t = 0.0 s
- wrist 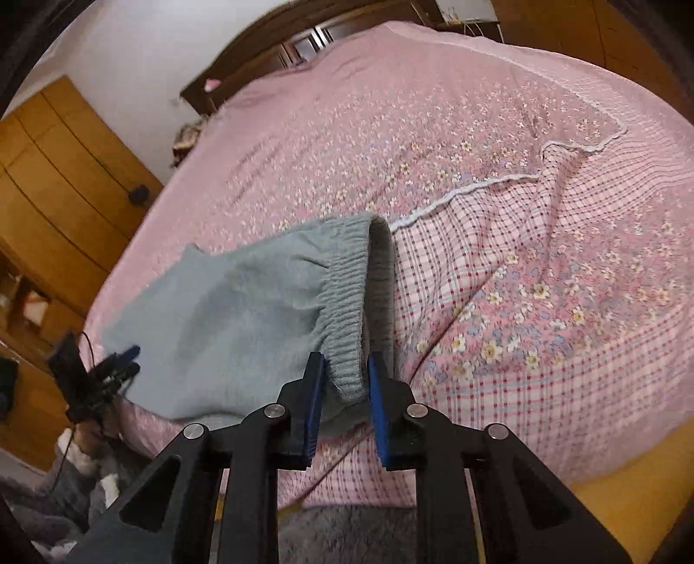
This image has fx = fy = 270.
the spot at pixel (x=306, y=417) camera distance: 7.9 cm
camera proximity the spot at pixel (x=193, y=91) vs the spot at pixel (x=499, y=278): the spot at pixel (x=499, y=278)
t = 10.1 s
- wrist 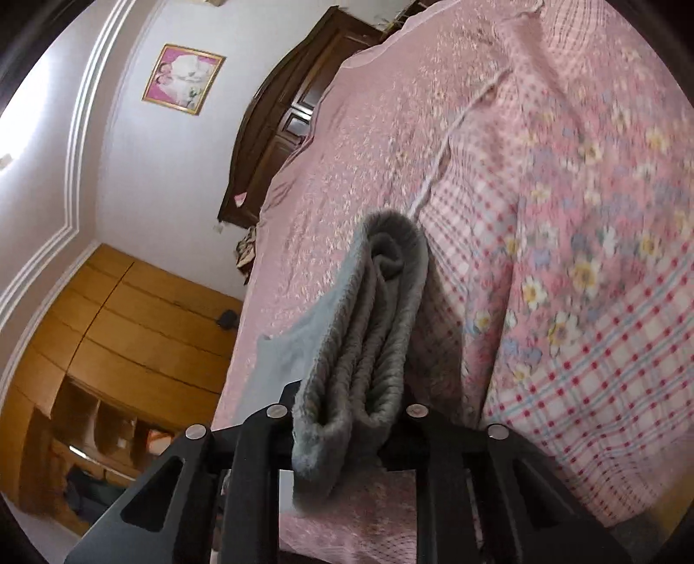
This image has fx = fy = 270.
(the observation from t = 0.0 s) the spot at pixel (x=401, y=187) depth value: 33.0 cm
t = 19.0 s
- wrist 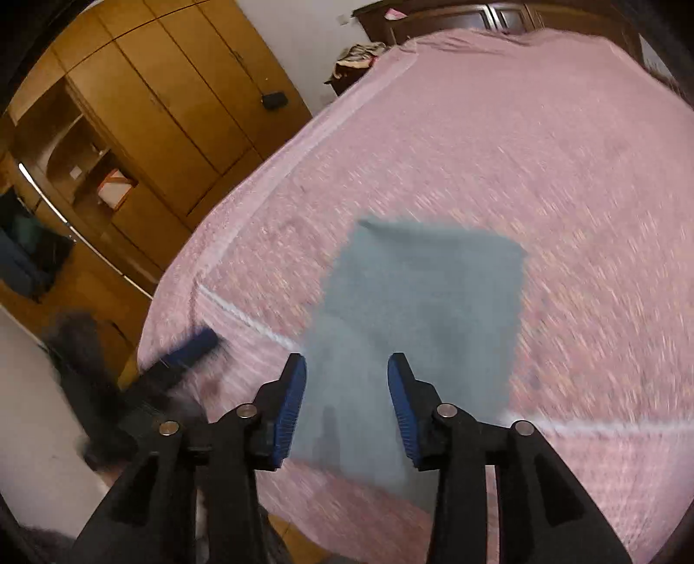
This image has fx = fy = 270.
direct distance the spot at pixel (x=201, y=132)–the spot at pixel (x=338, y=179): 200.6 cm
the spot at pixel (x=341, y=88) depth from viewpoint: 159.0 cm
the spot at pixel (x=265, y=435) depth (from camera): 7.3 cm
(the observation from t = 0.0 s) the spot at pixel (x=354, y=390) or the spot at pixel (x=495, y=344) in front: the spot at pixel (x=354, y=390)
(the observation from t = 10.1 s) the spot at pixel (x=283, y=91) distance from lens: 171.6 cm
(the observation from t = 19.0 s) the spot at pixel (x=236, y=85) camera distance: 165.5 cm
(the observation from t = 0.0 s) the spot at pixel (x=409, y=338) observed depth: 23.1 cm
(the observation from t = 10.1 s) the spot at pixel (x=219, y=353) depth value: 249.6 cm
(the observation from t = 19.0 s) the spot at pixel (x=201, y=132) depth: 160.4 cm
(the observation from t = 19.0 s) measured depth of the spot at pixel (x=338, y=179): 36.0 cm
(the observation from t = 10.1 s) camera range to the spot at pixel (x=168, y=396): 191.5 cm
